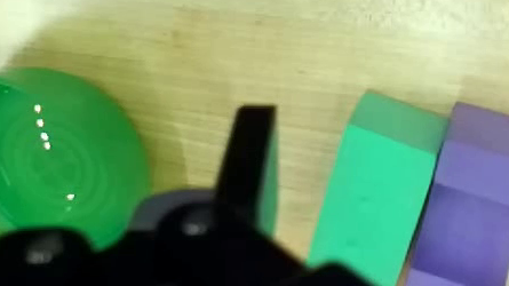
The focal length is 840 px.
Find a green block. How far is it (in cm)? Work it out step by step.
Location: (383, 169)
Edge pixels: (331, 176), (422, 206)
Apparent size = sqrt((422 - 331)**2 + (206 - 176)**2) = 96 px
Actual size ~ 3.6 cm
Distance = focal length * actual size / apparent size = 840 * 3.6 / 96 = 31.5 cm
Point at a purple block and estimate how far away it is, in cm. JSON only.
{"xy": [495, 147], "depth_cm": 30.7}
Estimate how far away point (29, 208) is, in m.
0.405
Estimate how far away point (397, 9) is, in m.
0.333
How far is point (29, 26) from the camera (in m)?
0.380
